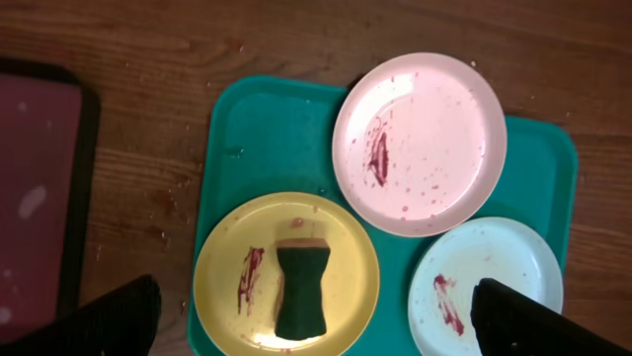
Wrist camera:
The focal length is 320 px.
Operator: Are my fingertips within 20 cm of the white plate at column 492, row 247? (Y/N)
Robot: N.
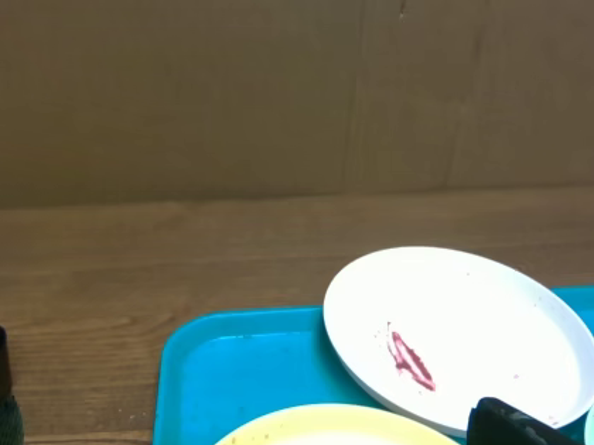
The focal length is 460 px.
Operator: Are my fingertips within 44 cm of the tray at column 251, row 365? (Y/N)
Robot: Y.
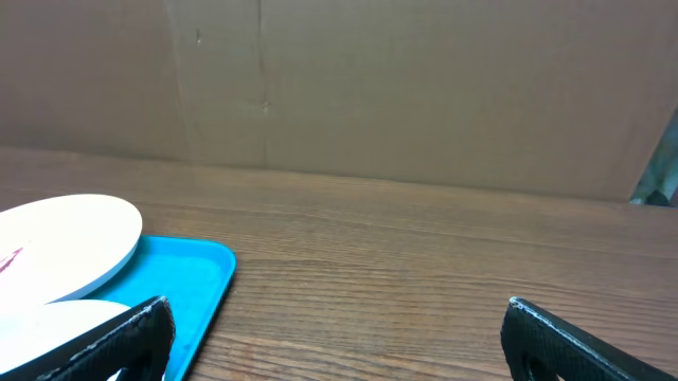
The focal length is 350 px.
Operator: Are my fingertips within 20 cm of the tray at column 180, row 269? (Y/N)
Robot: N.
